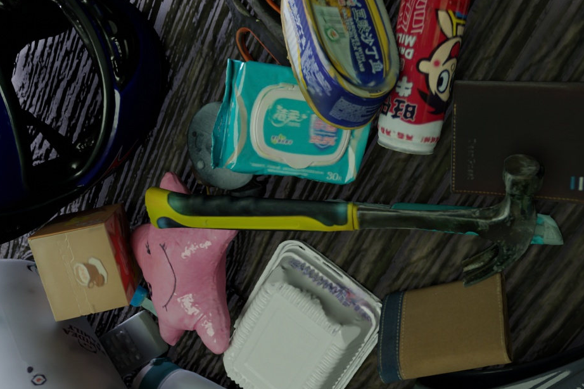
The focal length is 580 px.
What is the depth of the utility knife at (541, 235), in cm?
51.9
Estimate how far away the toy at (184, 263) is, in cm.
61.2
